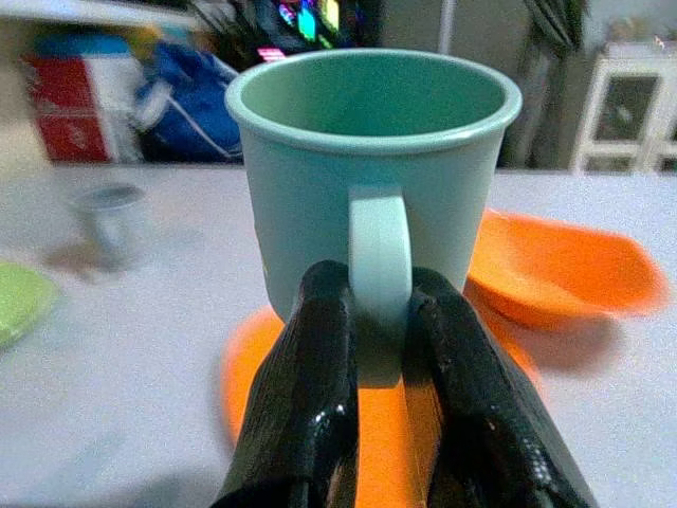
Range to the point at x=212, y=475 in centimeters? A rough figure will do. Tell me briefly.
24 centimetres, roughly.

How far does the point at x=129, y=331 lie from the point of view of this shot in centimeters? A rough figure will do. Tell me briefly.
The camera is 37 centimetres from the point at x=129, y=331.

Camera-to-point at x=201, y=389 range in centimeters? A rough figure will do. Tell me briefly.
Its depth is about 30 centimetres.

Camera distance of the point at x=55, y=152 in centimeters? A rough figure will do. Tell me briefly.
Looks like 89 centimetres.

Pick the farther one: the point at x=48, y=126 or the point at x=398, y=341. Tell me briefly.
My answer is the point at x=48, y=126.

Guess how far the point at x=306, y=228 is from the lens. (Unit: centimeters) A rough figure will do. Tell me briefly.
Roughly 11 centimetres from the viewpoint.

